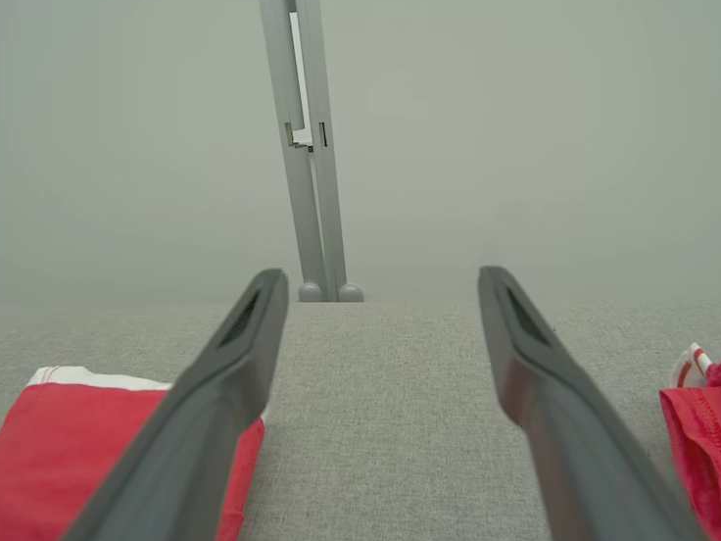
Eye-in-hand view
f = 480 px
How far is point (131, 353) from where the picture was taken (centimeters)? 41.8
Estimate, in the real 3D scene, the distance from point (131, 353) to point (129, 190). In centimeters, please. 44.8
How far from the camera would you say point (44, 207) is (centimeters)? 81.1
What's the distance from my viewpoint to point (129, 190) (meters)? 0.777
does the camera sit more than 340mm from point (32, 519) No.
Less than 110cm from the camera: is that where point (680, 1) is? Yes.
